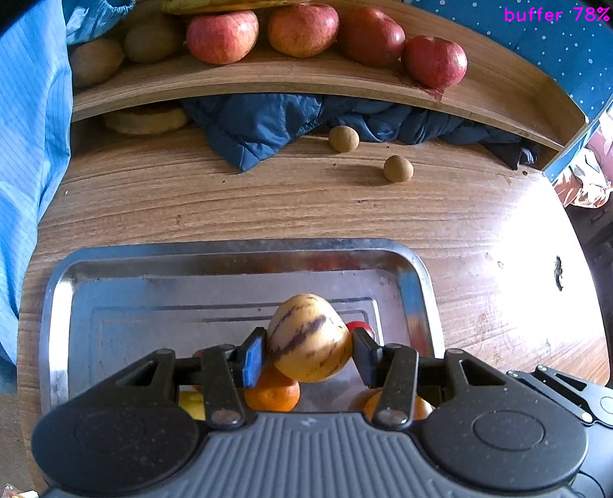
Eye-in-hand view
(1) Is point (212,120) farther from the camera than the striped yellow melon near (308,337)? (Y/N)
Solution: Y
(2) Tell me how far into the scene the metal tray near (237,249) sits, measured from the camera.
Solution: 19.1 centimetres
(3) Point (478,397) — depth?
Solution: 6.0 centimetres
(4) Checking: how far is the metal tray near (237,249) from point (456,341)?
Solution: 18.7 centimetres
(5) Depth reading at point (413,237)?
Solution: 23.7 centimetres
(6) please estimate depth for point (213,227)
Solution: 21.2 centimetres
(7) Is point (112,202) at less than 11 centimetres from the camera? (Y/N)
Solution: N
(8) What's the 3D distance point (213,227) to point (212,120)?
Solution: 10.7 centimetres
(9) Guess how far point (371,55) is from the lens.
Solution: 21.2 centimetres
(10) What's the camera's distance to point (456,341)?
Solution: 20.5 centimetres
